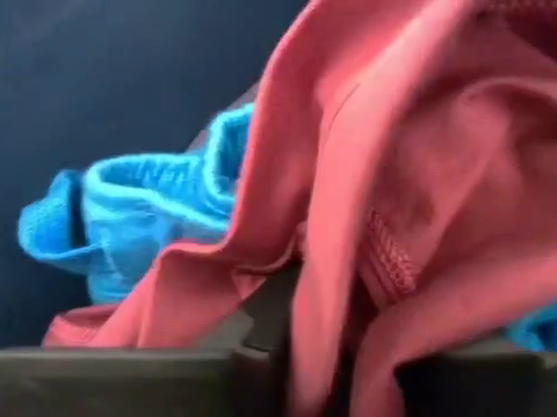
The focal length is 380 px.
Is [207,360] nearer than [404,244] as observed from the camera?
Yes

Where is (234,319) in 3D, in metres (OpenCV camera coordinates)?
(-0.008, 0.020, 0.069)

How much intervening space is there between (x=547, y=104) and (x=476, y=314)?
4.1 centimetres

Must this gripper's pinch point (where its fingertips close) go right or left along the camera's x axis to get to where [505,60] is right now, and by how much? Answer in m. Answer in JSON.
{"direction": "right", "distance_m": 0.028}

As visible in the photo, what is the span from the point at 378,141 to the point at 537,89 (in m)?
0.034

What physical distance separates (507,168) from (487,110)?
1.2 centimetres

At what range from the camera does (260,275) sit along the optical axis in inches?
3.68

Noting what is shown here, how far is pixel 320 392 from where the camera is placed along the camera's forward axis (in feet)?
0.218

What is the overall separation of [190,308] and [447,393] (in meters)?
0.059

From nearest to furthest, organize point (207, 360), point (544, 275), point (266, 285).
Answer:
point (207, 360) < point (544, 275) < point (266, 285)

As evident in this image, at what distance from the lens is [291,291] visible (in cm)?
8.1

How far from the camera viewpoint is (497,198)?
0.070m

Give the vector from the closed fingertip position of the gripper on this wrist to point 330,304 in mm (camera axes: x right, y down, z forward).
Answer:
(-6, -4, -45)

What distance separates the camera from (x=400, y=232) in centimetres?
7.2

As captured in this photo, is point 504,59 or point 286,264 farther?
point 286,264

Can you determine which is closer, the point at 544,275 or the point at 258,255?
the point at 544,275

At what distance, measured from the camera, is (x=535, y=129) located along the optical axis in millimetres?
69

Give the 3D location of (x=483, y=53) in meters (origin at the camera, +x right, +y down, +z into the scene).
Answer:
(0.039, -0.029, 0.069)

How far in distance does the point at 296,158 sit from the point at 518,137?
0.045 meters

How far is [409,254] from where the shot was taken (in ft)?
0.236

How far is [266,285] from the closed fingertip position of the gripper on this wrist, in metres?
0.030

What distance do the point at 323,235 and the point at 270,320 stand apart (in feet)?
0.059

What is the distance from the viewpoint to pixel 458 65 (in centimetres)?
6.9

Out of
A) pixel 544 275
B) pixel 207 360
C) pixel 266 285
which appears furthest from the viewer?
pixel 266 285

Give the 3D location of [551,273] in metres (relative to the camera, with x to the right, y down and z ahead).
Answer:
(0.047, 0.011, 0.063)

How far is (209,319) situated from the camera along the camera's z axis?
9.0 centimetres
